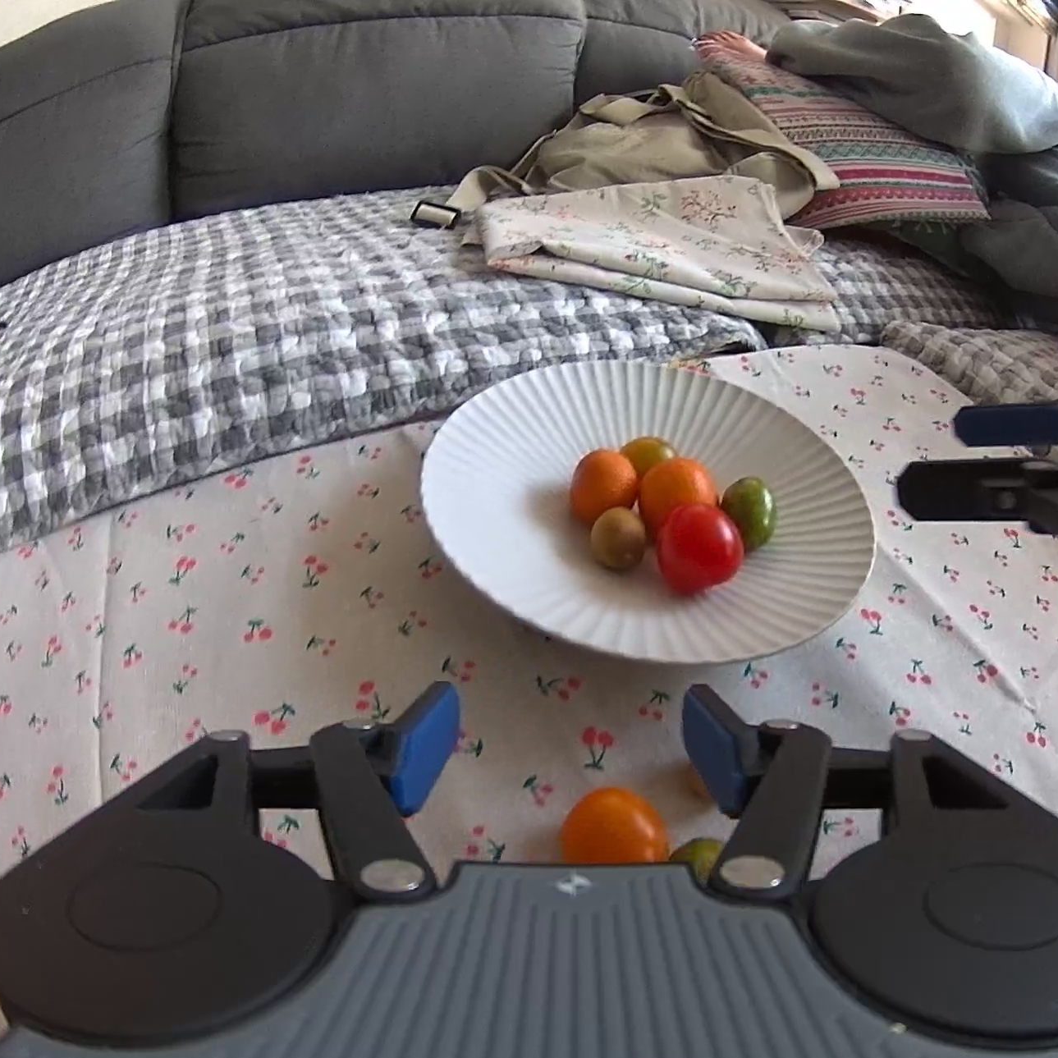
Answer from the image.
Which way should the camera turn, left or right, for the red tomato at (700, 546) to leave the frame before whatever is at the centre of the current view does? Answer: left
Which side of the photo, top or bottom, should a crop start from so that the orange tomato at (613, 824) disappears before the green fruit at (750, 506)? Answer: bottom
Suppose the lens is sharp at the distance of the orange tomato at (613, 824). Is the green fruit at (750, 506) blurry from being behind the focus or in front of the focus? Answer: behind the focus
